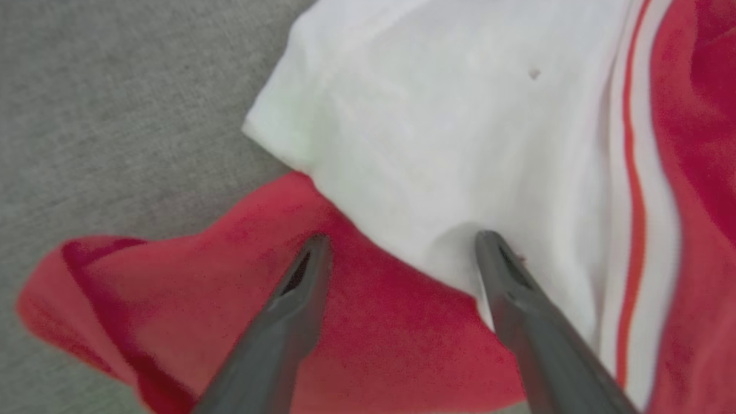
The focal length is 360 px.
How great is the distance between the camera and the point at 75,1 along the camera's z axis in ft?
0.360

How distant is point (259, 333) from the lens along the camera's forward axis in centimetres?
7.3

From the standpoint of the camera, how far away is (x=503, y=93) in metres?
0.106

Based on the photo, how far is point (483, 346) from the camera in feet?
0.359

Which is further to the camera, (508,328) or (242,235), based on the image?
(242,235)

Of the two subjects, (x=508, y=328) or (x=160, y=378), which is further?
(x=160, y=378)

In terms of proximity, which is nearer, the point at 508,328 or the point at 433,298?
the point at 508,328

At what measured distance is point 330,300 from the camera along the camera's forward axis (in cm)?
11.1

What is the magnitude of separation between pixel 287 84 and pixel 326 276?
53 millimetres

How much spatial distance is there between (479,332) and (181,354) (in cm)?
8.3

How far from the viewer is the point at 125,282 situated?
0.100 meters

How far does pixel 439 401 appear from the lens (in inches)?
4.35

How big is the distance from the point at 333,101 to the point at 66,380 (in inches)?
4.22

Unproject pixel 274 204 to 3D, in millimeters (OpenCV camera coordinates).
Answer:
(-26, -1, 106)

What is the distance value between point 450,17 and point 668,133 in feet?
0.257

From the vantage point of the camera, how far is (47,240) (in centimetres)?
10.8

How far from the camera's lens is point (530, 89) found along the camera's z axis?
0.104 m

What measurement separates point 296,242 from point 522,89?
81mm

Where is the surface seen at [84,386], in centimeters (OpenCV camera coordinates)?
(-7.8, 5.0, 10.9)

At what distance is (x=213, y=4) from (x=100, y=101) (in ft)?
0.141

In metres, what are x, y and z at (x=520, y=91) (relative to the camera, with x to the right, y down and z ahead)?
(0.047, -0.035, 0.105)
